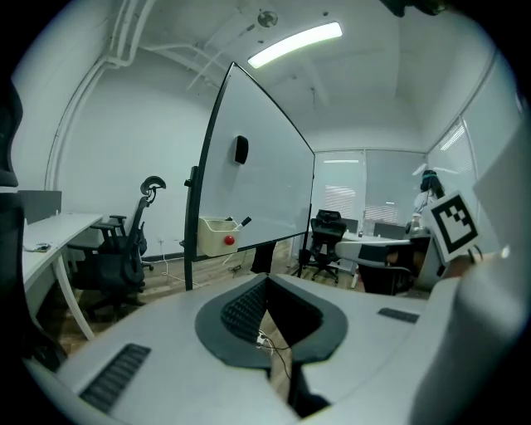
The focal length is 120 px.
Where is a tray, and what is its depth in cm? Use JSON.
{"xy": [214, 232], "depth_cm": 34.8}
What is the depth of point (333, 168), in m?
2.30
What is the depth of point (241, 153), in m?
0.47
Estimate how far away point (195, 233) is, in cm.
39.1
